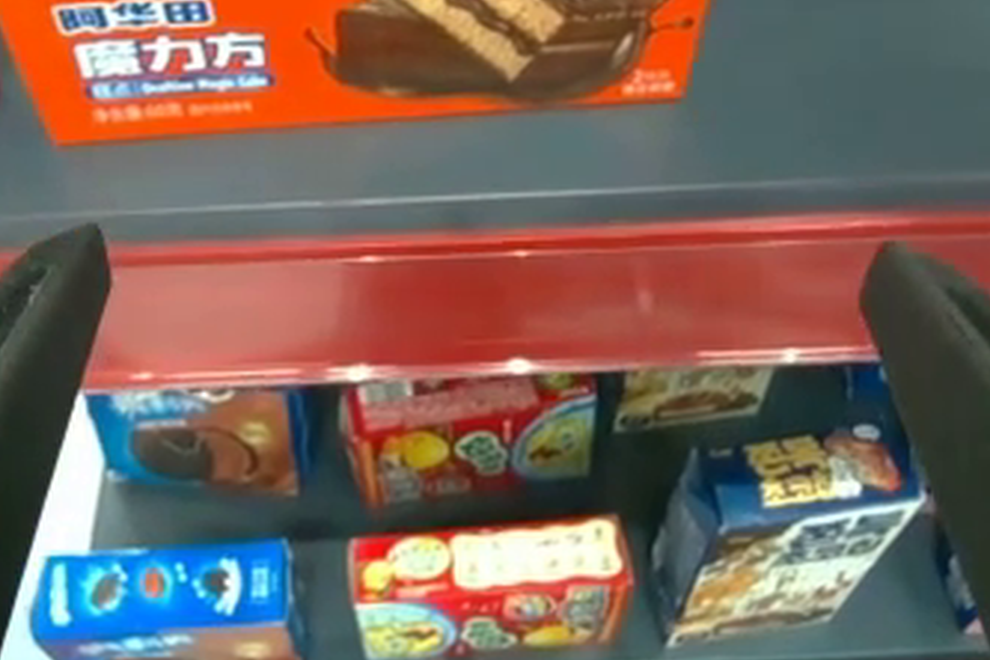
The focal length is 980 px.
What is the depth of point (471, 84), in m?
0.256
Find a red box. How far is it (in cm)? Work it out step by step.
Position in the image: (521, 584)
Edges: (353, 602), (632, 576)
Size in the image = √((632 - 353)² + (602 - 576)²) = 280 px
Physical size ≈ 14.7 cm
Depth = focal length × physical size / size in the image = 980 × 14.7 / 280 = 51.5 cm
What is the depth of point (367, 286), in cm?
24.6
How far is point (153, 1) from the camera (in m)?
0.230
